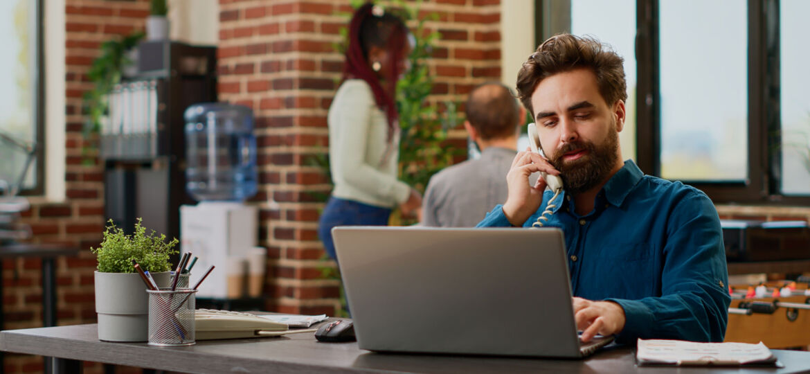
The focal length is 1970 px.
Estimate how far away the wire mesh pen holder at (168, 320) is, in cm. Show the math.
Edge pixels: (171, 290), (171, 346)
True size across the view ≈ 9.5 cm
Size in the image = 346 - 290 = 56 px
Depth = focal length * true size / size in the image = 1970 * 9.5 / 56 = 334.2 cm
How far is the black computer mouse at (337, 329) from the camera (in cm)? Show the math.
Edge pixels: (314, 333), (355, 332)
True size across the view ≈ 7.0 cm
Size in the image = sqrt((355 - 314)^2 + (333 - 332)^2) = 41 px
Depth = focal length * true size / size in the image = 1970 * 7.0 / 41 = 336.3 cm
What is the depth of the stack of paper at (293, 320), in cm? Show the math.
Edge pixels: (257, 316), (327, 316)
True size across the view ≈ 12.9 cm
Size in the image = 327 - 257 = 70 px
Depth = focal length * true size / size in the image = 1970 * 12.9 / 70 = 363.0 cm
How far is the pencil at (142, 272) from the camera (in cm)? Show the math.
Edge pixels: (134, 259), (154, 290)
True size across the view ≈ 6.4 cm
Size in the image = sqrt((154 - 134)^2 + (290 - 259)^2) = 37 px
Depth = focal length * true size / size in the image = 1970 * 6.4 / 37 = 340.8 cm
